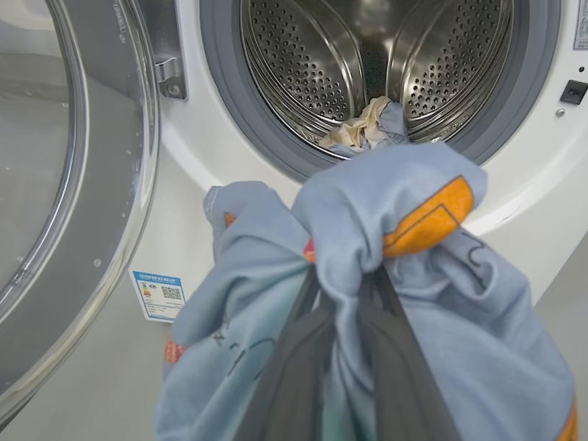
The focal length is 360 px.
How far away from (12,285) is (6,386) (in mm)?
70

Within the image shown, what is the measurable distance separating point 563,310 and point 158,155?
2.616 feet

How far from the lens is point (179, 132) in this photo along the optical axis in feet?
1.299

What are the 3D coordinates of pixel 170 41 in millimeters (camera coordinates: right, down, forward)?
(-112, -163, 334)

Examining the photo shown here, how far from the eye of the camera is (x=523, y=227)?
0.386 metres

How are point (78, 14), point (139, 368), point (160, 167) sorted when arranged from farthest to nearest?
point (139, 368)
point (160, 167)
point (78, 14)

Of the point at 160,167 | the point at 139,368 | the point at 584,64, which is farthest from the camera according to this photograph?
the point at 139,368

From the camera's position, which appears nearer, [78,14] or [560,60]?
[78,14]

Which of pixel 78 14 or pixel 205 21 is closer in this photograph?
pixel 78 14

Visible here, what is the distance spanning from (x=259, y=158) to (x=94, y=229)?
19.4 cm

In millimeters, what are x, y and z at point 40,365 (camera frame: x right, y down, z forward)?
(-130, 75, 206)

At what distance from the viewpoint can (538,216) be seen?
14.66 inches

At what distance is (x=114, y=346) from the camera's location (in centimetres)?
60.5

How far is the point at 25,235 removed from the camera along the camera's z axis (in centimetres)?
26.0

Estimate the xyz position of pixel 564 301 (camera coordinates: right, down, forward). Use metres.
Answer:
(0.570, 0.177, 0.676)

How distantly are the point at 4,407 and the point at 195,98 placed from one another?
0.280m

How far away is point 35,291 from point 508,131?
1.350 ft

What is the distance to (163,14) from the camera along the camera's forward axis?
0.318 meters

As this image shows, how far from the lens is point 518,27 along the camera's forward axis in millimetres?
288

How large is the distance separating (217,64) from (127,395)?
18.73 inches

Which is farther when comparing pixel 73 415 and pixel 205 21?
pixel 73 415

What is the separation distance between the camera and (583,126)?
31.4cm

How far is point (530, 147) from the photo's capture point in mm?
342
